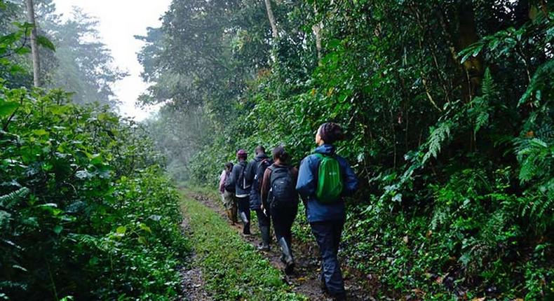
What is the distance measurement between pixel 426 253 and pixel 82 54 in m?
59.4

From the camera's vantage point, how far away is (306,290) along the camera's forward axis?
4.81m

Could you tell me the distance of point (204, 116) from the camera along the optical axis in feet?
114

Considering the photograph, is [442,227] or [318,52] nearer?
[442,227]

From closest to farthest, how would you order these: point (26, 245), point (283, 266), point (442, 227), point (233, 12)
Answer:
point (26, 245), point (442, 227), point (283, 266), point (233, 12)

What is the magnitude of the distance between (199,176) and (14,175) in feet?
82.5

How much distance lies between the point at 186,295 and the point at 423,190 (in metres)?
4.20

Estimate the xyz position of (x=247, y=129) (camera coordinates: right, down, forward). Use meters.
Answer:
(-1.61, -1.14, 18.08)

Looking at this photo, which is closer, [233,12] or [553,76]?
[553,76]

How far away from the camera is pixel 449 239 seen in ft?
14.6

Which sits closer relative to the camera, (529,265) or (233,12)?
(529,265)

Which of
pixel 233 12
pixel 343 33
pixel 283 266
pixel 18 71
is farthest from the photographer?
pixel 233 12

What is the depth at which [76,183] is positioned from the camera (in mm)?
4090

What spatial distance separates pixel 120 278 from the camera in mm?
4133

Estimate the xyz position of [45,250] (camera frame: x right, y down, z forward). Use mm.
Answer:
(-2415, 1041, 3404)

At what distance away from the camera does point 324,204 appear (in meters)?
4.32

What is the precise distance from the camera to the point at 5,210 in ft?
10.6

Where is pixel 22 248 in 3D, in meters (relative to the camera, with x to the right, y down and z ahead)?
(-2.56, 0.99, 3.30)

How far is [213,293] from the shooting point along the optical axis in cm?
485

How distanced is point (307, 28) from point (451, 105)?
130 inches

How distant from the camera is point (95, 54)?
53000mm

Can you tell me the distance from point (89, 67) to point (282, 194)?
56.4m

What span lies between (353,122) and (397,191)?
2308mm
